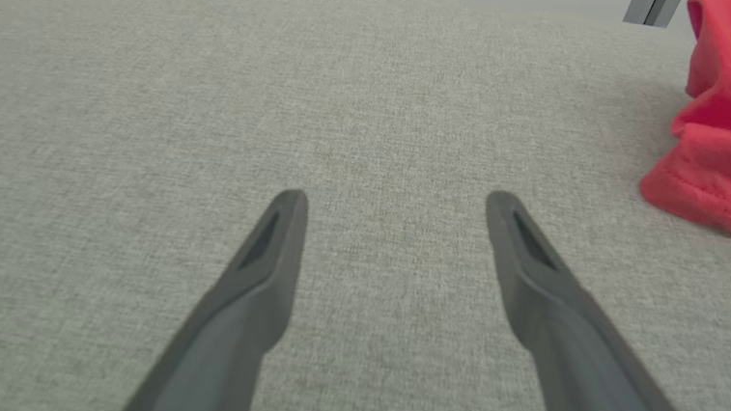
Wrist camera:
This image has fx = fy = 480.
Which of the two, the surface at [46, 181] or the surface at [544, 74], is further from the camera? Return JSON.

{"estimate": "surface at [544, 74]"}

Which one is more distant from the lens: the surface at [428, 367] or the surface at [89, 241]? Return JSON.

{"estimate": "surface at [89, 241]"}

What distance separates the surface at [534, 197] from the camera? Use inches. Return JSON.

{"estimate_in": 7.2}

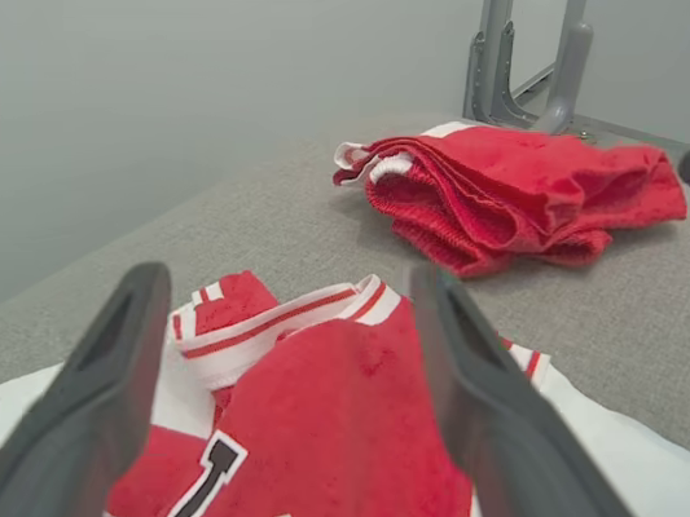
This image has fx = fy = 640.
Which of the two, the surface at [21, 167] or the surface at [483, 203], is further from the camera? Return JSON.

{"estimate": "surface at [21, 167]"}

Which one is more distant from the lens: the surface at [462, 4] or the surface at [319, 198]? Return JSON.

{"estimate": "surface at [462, 4]"}

What distance separates the surface at [26, 261] from the camera? Use inches. Return JSON.

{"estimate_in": 24.9}

